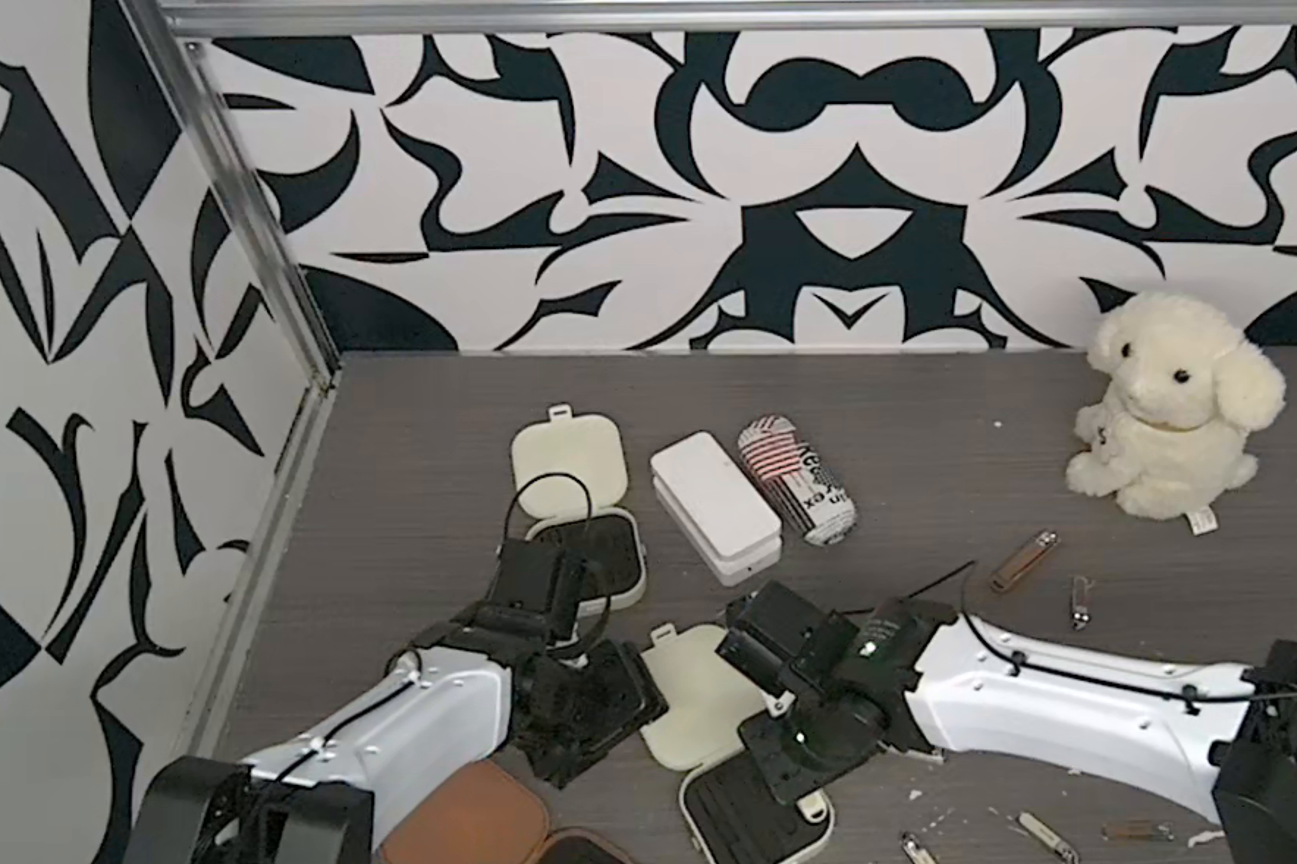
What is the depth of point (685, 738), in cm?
93.7
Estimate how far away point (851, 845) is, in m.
0.885
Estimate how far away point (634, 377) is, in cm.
124.9
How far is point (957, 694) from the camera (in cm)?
59.5
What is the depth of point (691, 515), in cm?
103.8
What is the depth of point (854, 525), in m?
1.064
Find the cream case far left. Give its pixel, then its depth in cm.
(571, 465), 111.3 cm
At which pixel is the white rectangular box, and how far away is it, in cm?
(694, 476), 106.4 cm
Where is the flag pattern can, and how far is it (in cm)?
(773, 449), 110.3 cm
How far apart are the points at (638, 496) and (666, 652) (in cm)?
19.9
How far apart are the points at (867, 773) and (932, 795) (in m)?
0.056
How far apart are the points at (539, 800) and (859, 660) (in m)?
0.377
